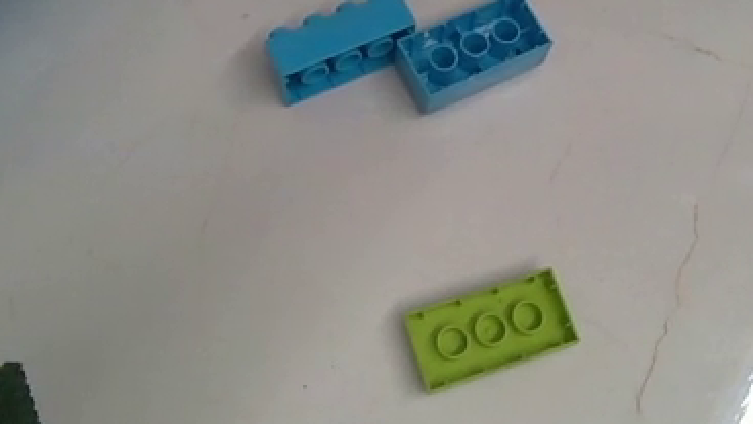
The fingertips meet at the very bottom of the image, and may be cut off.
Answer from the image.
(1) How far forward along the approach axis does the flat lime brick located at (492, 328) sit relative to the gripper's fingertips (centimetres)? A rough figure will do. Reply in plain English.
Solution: Roughly 18 cm.
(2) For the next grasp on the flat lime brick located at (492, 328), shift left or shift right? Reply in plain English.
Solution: right
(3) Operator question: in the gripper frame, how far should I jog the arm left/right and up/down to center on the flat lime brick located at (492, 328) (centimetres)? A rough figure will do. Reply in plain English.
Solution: Move 3 cm to the right and 15 cm down.
